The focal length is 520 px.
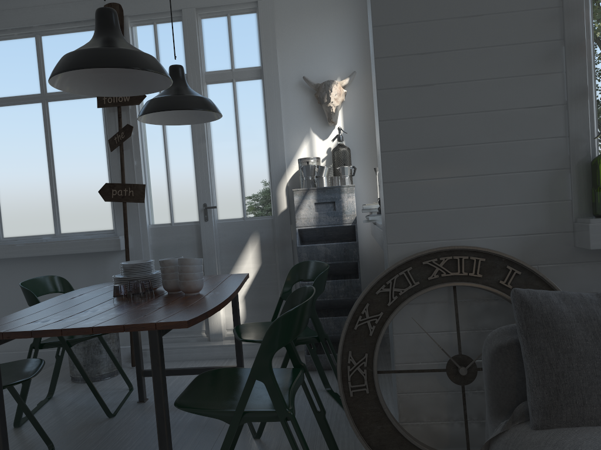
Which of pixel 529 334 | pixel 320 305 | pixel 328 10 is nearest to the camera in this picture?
pixel 529 334

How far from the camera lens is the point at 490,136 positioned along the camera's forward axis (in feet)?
8.03

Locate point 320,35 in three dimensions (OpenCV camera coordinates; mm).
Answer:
(181, -1836, 4794)

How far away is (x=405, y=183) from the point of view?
8.19 ft

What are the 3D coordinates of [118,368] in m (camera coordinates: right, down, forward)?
(-1.47, 1.08, 4.21)

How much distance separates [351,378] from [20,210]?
4.24 meters

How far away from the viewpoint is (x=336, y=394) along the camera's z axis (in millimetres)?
3734

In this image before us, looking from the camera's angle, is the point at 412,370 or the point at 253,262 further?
the point at 253,262

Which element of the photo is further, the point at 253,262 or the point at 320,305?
the point at 253,262

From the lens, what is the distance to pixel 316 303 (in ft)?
14.3

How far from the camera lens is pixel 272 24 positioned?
481 cm

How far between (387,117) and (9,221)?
436cm

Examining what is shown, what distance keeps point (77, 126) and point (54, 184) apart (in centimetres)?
62

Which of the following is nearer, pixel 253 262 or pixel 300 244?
pixel 300 244

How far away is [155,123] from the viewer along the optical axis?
4261 mm

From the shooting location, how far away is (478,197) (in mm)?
2469

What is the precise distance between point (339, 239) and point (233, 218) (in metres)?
1.15

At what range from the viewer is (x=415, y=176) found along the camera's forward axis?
2.49m

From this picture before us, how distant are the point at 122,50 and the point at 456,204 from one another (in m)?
1.85

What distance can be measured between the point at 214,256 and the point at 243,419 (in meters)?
3.02

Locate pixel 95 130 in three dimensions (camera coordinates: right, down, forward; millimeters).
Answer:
(-2007, -1023, 5107)

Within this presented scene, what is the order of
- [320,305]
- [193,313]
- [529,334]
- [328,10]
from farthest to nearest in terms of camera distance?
[328,10] → [320,305] → [193,313] → [529,334]

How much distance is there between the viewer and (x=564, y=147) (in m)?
2.42
